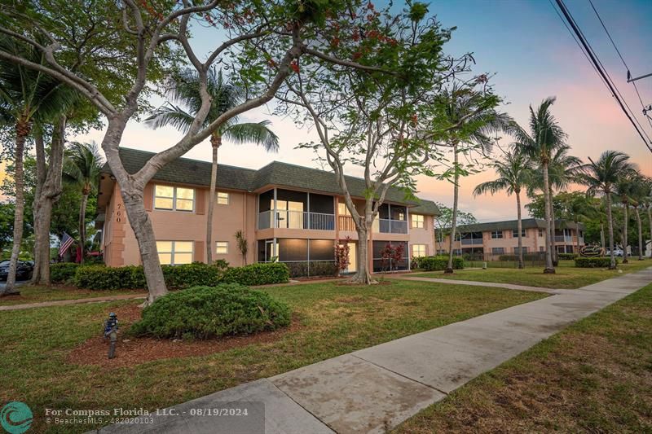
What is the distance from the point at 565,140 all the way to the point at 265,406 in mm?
25318

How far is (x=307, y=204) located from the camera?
1886 centimetres

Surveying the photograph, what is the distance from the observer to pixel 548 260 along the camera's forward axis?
19359 millimetres

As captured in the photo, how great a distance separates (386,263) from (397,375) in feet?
62.7

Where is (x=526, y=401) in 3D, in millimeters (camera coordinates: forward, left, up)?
(3156, -2153, -1982)

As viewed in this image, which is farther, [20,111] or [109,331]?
[20,111]

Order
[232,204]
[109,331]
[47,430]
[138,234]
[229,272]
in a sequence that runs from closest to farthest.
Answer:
[47,430]
[109,331]
[138,234]
[229,272]
[232,204]

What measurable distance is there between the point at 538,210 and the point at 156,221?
49.2m

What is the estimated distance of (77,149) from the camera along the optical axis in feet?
68.7

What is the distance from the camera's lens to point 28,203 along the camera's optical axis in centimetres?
2842

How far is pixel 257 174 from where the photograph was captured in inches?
732

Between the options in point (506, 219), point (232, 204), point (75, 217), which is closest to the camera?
point (232, 204)

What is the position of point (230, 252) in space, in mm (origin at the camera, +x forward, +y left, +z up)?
(17078, 5577, -2041)

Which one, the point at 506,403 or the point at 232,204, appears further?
the point at 232,204

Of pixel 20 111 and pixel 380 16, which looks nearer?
pixel 380 16

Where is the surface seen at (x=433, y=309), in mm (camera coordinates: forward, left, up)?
(8055, -2966, -2552)

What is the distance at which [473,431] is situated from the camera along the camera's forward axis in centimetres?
261

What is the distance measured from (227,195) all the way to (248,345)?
44.5 feet

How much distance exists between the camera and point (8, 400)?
320cm

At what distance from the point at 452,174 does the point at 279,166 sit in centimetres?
1067

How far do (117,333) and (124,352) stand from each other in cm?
113

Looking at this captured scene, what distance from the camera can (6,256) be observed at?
3791 centimetres

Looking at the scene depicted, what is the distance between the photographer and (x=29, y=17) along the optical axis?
26.0 ft
